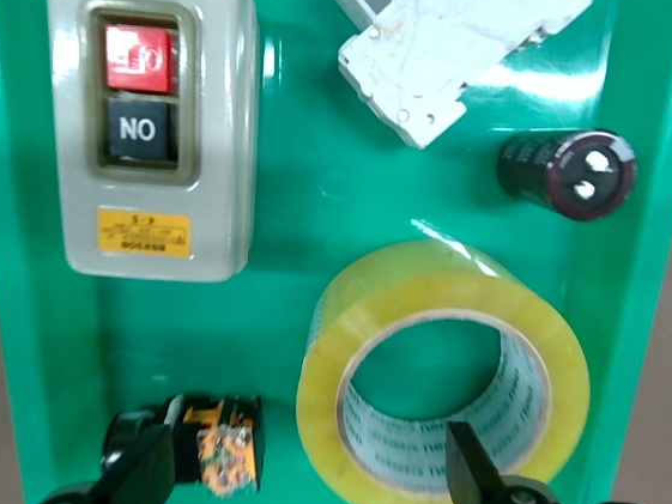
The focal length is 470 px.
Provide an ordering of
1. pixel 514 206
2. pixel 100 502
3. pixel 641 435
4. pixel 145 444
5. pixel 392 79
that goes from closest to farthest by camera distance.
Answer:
pixel 100 502 < pixel 145 444 < pixel 392 79 < pixel 514 206 < pixel 641 435

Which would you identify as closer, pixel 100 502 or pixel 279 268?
pixel 100 502

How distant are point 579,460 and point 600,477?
0.011 m

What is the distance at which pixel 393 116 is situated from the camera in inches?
6.31

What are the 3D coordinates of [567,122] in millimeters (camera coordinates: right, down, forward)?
(97, -54, 193)

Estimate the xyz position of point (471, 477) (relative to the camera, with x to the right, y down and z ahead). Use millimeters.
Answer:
(35, 58, 117)

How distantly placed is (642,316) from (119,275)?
0.201 m

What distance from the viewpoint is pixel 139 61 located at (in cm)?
13.8

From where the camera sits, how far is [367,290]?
0.167m

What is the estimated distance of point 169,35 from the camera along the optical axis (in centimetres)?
13.9

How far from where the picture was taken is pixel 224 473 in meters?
0.203

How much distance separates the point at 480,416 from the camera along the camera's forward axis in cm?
21.6

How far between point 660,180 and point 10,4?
241mm

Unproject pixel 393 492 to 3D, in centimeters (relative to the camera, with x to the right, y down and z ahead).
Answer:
(2.3, 9.7, 18.5)

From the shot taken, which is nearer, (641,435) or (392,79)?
(392,79)

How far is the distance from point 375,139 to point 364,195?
0.024 meters

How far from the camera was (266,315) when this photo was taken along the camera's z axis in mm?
214

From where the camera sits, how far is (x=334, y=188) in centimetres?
19.9

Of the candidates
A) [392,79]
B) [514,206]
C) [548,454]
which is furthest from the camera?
[514,206]

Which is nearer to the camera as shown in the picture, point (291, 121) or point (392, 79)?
point (392, 79)

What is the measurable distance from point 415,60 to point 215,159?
74 mm

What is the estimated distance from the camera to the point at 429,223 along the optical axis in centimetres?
20.4

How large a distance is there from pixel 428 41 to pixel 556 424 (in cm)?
14.9
